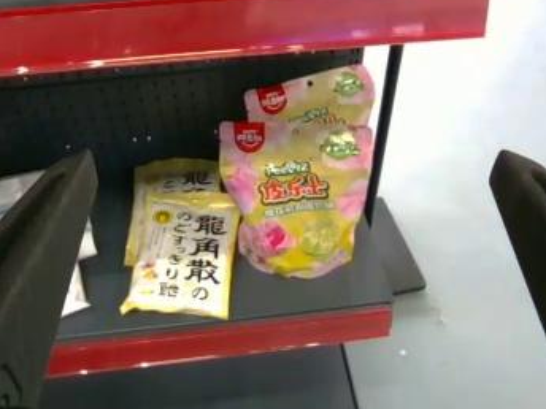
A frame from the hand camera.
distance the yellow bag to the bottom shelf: 0.139m
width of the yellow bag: 0.123m
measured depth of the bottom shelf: 0.636m
